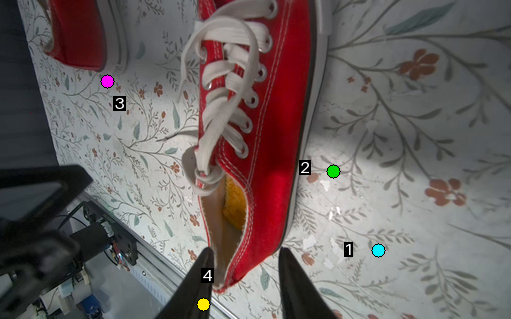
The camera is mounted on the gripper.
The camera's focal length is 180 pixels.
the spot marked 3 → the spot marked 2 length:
33.7 cm.
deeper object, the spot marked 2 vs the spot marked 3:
The spot marked 3.
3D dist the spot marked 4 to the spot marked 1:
13.8 cm.
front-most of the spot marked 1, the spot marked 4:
The spot marked 4.
